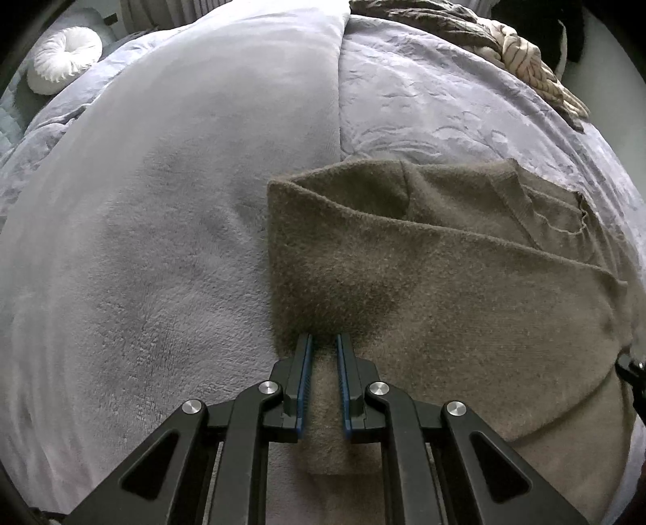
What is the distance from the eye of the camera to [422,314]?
0.115 m

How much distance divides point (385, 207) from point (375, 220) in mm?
16

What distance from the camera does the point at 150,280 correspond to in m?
0.104

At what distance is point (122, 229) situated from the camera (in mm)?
107

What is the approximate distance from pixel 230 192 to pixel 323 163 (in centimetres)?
5.9

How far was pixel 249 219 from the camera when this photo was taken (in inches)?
5.15

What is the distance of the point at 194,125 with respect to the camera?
134mm

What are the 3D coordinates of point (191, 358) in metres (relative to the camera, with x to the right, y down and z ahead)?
(-0.061, 0.039, 0.100)

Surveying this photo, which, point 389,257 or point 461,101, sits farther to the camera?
point 461,101

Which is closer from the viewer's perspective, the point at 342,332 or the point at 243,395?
the point at 243,395

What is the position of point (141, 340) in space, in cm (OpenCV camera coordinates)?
(-8.8, 3.2, 9.5)

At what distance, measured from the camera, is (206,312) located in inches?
4.29

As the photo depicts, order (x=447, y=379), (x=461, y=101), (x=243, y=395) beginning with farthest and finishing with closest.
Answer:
(x=461, y=101) > (x=447, y=379) > (x=243, y=395)

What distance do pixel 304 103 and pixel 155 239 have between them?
139mm

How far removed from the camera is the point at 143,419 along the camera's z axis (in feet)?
0.266

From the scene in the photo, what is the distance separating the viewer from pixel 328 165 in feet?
0.475

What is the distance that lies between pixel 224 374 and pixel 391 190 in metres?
0.133

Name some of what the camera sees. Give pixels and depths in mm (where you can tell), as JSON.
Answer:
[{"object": "grey bed blanket", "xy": [162, 202], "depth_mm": 116}, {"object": "fuzzy brown knit sweater", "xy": [444, 275], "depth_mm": 123}, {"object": "white round cushion", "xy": [61, 57]}]
